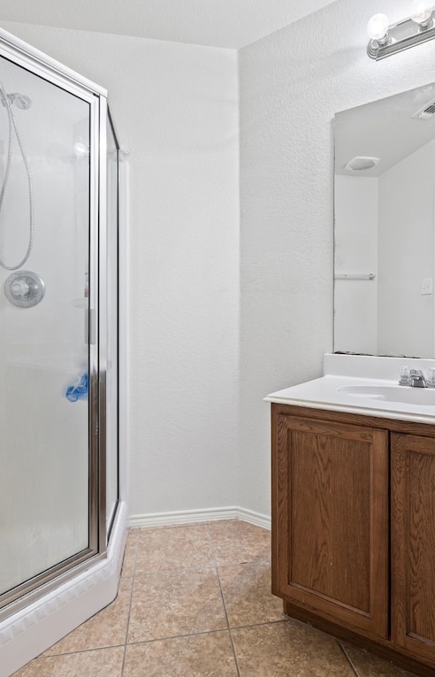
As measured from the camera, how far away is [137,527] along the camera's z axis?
2355 mm

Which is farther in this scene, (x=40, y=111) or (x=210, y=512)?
(x=210, y=512)

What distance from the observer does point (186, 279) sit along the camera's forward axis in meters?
2.38

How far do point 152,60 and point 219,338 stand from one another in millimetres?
1510

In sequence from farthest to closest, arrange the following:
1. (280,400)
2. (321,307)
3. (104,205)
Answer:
1. (321,307)
2. (104,205)
3. (280,400)

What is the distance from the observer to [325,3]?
2021 millimetres

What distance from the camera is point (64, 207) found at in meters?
1.66

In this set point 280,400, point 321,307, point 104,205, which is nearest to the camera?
point 280,400

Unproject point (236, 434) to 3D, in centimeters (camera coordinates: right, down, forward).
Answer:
(10, 53, 245)

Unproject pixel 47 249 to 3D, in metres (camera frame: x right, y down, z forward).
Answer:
(-0.62, -0.33, 1.61)

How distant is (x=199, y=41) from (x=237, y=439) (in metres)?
2.13

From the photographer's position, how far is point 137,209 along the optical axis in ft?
7.56

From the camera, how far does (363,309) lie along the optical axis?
1.98 m

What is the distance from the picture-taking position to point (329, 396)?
152 centimetres

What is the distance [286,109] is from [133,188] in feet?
2.84

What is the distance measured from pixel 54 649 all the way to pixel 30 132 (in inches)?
69.0

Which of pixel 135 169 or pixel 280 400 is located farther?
pixel 135 169

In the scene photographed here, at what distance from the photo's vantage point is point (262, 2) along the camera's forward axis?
201 centimetres

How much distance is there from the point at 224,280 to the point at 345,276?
0.67m

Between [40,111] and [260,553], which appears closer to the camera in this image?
[40,111]

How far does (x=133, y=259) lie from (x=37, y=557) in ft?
4.61

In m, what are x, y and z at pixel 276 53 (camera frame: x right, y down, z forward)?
(0.30, -1.45, 2.22)

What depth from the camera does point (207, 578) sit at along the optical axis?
189 cm
